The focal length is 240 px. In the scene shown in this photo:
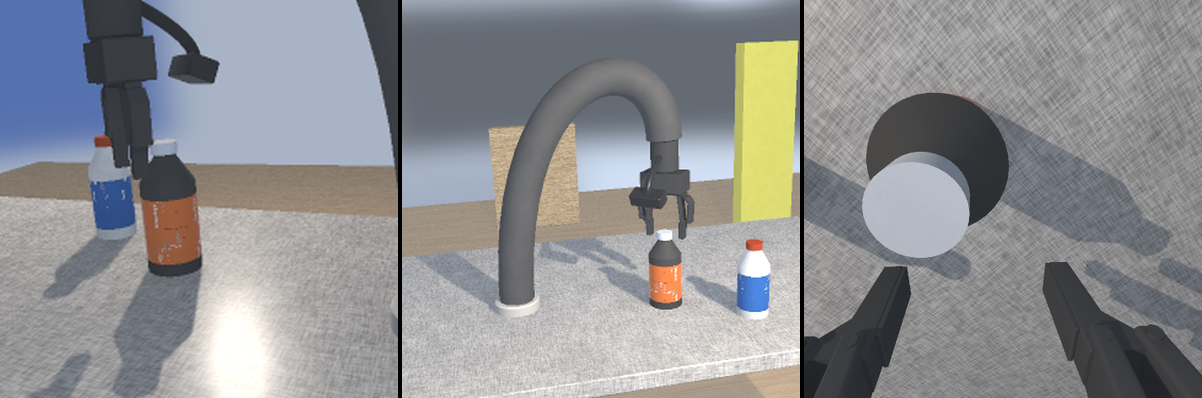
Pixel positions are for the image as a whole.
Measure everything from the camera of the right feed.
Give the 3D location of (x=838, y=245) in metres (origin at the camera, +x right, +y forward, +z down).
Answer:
(-0.168, 0.230, 0.047)

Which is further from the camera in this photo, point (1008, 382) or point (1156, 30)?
point (1008, 382)

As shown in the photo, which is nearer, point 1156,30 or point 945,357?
point 1156,30

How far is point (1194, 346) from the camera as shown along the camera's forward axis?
343 mm

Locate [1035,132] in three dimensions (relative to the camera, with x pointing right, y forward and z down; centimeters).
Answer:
(2.6, 21.0, -5.6)

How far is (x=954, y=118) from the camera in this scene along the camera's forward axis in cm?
8.9

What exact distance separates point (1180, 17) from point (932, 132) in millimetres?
217

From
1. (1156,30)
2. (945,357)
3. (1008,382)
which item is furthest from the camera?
(1008,382)

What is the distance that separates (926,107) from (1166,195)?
245 mm

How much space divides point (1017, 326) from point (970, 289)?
0.267 ft

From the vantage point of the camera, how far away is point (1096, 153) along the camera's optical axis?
8.81 inches

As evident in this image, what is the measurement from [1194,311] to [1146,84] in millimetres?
277

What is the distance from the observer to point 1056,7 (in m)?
0.177

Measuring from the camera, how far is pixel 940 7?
6.61 inches

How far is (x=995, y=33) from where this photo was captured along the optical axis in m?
0.178

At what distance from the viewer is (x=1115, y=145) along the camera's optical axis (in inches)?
8.78

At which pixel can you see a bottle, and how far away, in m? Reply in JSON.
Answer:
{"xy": [929, 183], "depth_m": 0.063}

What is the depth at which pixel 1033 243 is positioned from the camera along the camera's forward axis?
0.833 feet
